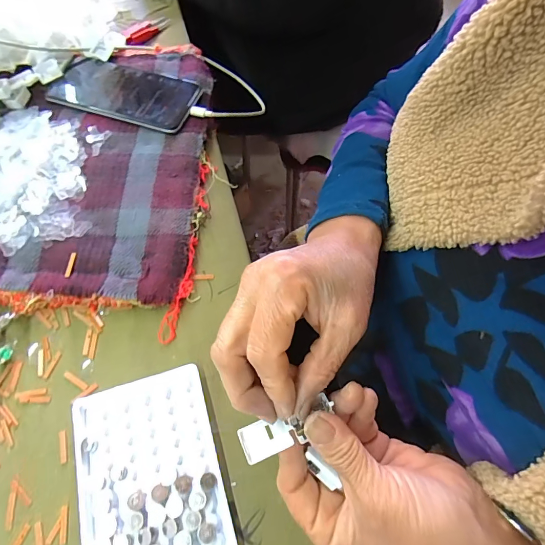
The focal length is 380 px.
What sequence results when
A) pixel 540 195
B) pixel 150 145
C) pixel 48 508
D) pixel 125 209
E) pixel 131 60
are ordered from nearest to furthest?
pixel 540 195, pixel 48 508, pixel 125 209, pixel 150 145, pixel 131 60

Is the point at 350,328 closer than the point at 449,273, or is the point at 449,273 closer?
the point at 350,328

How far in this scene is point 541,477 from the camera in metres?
0.176

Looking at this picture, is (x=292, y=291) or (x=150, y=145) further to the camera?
(x=150, y=145)

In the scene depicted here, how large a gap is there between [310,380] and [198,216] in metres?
0.210

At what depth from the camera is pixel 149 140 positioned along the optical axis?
390 millimetres

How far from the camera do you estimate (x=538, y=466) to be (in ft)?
0.588

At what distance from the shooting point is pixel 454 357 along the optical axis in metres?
0.247

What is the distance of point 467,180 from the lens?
227 millimetres

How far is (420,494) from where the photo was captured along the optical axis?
191mm

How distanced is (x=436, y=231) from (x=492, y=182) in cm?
4.1

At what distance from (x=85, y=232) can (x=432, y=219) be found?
0.948 ft

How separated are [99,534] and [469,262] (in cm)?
29.2

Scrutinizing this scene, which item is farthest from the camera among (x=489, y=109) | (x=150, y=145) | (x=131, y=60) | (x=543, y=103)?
(x=131, y=60)

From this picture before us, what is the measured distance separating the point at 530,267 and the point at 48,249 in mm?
361

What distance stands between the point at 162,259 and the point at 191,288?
35mm

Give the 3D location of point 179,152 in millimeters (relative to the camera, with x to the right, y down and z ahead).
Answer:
(-95, -122, 382)

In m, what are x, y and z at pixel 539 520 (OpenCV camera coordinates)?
(0.124, 0.115, 0.175)

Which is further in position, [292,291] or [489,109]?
[489,109]

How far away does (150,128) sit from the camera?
392 mm

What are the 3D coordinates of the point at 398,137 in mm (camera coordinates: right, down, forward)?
(90, -97, 270)

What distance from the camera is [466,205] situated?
0.742 feet

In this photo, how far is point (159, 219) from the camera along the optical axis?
0.344 meters
